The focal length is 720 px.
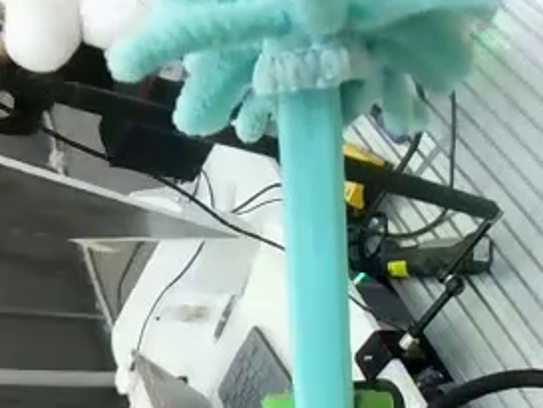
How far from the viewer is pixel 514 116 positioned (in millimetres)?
727

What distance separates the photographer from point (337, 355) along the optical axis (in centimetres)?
11.3

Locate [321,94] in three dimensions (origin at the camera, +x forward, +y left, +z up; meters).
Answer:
(0.110, -0.008, 0.017)

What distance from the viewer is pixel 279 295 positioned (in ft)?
3.218

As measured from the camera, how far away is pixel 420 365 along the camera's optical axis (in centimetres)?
78.5

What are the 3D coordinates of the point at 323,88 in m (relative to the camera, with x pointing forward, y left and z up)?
(0.109, -0.008, 0.018)

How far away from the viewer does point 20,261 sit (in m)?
3.638

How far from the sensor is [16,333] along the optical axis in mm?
3257

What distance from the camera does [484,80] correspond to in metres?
0.752

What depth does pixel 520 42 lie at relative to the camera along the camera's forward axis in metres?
0.722

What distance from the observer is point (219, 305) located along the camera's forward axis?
1069 millimetres
